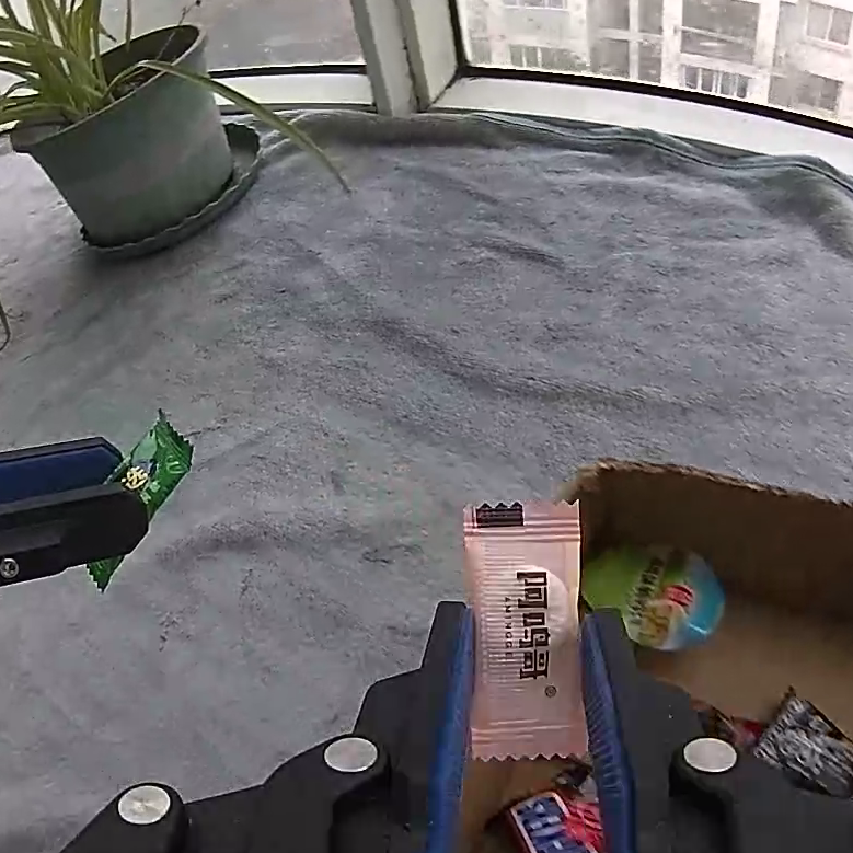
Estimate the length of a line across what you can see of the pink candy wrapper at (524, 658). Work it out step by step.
Actual size ≈ 5.0 cm
Endpoints: (520, 503), (528, 759)
Apparent size = √((528 − 520)² + (759 − 503)²) = 256 px
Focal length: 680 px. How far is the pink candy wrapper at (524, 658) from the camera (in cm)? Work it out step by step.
Depth = focal length × actual size ÷ apparent size = 680 × 5.0 ÷ 256 = 13.3 cm
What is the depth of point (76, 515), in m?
0.137
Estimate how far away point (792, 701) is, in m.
0.207
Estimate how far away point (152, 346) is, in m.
0.353
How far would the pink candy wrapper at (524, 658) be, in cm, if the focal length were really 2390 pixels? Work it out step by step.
Depth = focal length × actual size ÷ apparent size = 2390 × 5.0 ÷ 256 = 46.7 cm
